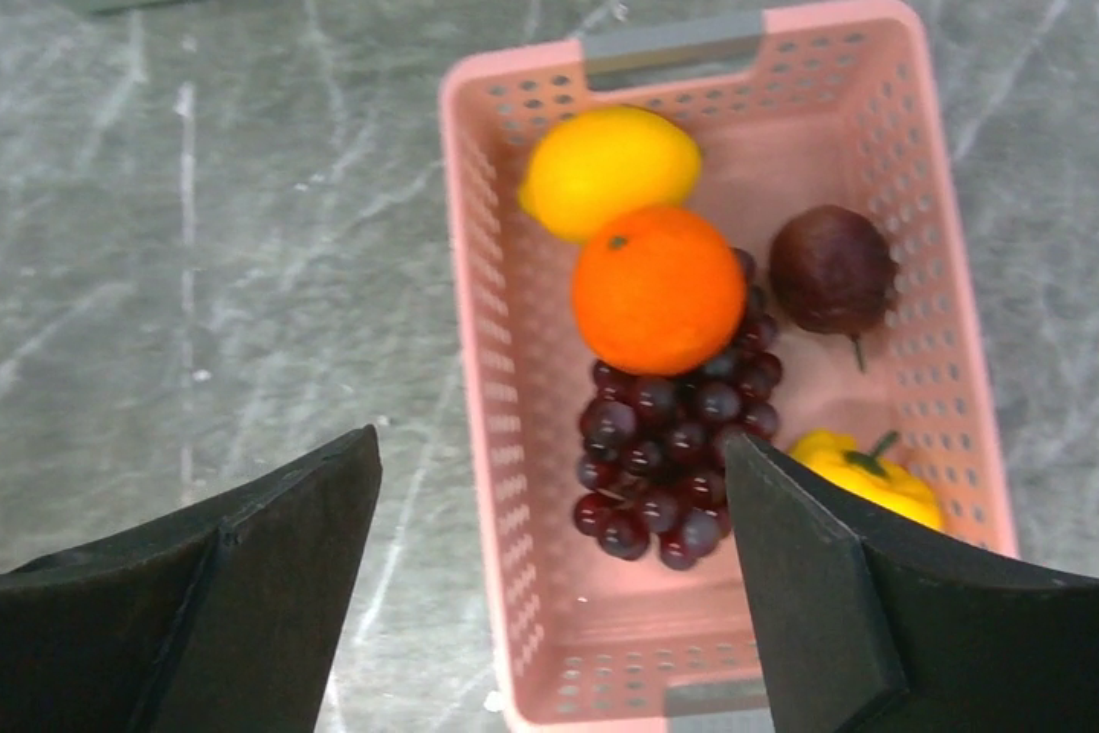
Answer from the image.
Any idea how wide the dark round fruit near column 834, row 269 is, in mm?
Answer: 59 mm
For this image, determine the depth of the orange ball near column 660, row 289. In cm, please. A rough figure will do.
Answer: 27 cm
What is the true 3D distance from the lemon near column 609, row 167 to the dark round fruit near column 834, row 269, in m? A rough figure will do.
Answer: 0.11 m
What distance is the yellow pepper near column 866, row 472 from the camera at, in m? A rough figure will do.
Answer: 0.30 m
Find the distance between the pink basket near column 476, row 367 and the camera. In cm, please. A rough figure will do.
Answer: 28 cm
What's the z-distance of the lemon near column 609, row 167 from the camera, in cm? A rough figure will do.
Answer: 31 cm
